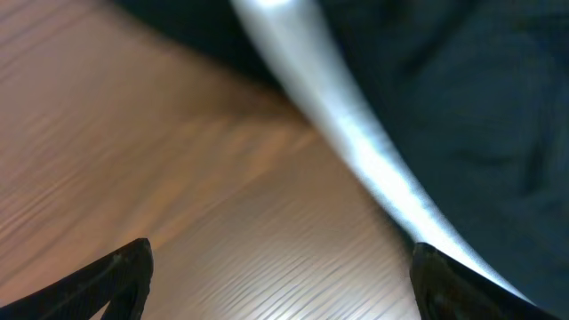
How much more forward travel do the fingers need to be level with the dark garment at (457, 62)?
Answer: 13.1cm
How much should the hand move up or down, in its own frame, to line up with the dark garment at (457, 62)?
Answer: Up by 5.0cm
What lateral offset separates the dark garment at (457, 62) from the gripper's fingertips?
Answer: Right by 11.7cm
